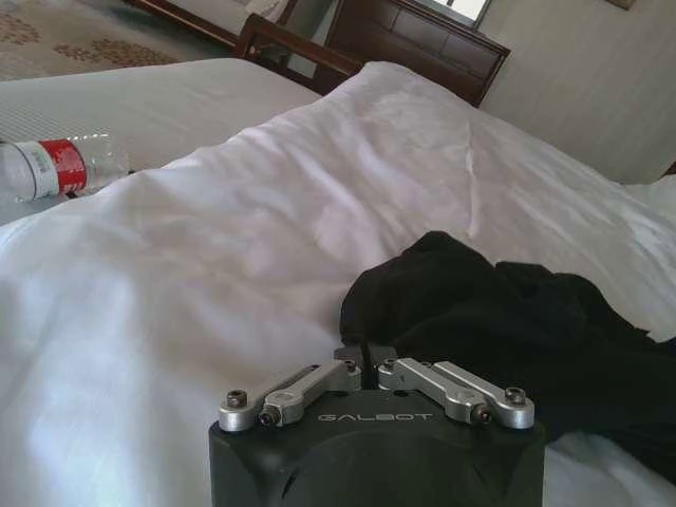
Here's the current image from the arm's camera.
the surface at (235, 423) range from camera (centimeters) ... 12.2
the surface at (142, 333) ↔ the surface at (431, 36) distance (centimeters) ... 297.2
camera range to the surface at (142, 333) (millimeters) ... 189
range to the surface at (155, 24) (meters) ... 3.178
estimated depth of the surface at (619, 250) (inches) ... 25.1
